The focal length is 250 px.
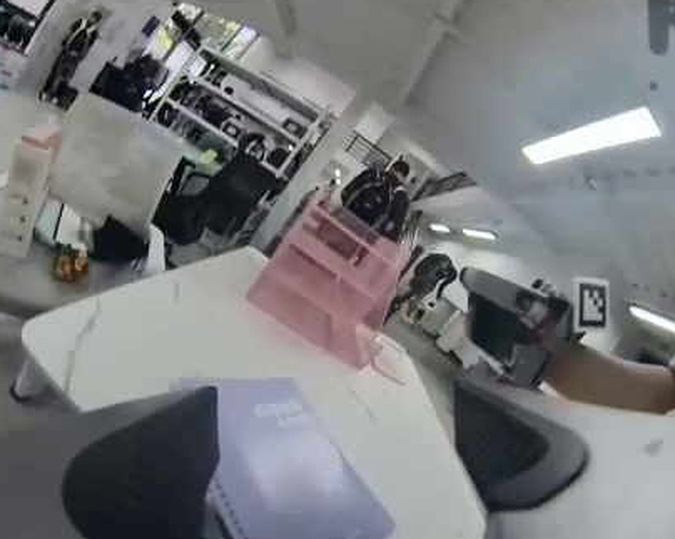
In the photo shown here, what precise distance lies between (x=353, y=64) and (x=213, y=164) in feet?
7.49

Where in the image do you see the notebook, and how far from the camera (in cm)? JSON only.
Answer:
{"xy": [298, 486], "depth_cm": 21.7}

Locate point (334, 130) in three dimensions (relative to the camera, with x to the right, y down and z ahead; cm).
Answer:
(-2.7, -176.5, 296.4)

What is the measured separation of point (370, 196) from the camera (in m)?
2.04

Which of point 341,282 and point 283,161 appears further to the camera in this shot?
point 283,161

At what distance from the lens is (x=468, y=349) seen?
12.162 feet

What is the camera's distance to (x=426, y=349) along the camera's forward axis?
3.60 m

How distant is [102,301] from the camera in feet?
0.82

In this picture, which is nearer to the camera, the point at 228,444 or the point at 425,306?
the point at 228,444

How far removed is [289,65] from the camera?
21.995ft

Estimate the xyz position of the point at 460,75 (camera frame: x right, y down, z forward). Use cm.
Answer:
(120.1, -188.0, 195.5)

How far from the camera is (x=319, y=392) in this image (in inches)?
15.85

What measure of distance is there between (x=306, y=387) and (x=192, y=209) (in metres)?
1.31

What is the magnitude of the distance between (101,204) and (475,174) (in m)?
3.78

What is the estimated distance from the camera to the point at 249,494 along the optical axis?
0.592 feet

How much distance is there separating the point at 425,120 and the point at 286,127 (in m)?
1.81

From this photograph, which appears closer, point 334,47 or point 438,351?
point 334,47

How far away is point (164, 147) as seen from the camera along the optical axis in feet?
2.45
